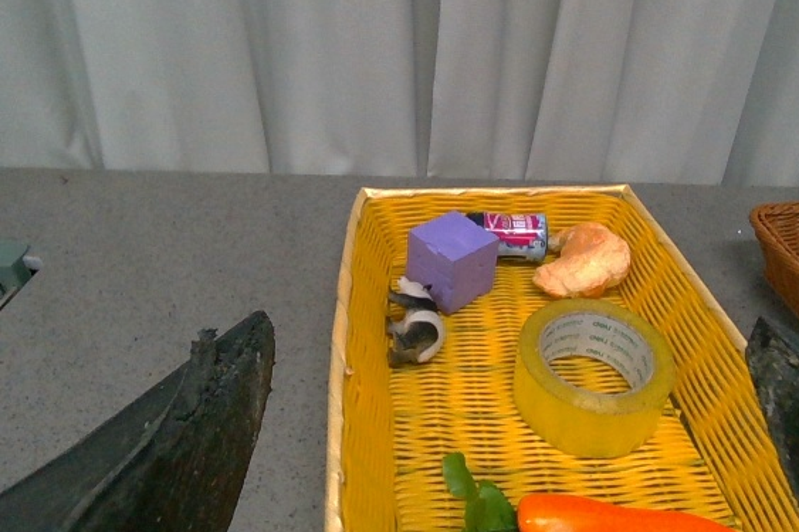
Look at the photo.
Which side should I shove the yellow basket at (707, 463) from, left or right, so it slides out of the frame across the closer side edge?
left
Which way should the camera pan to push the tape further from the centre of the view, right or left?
left
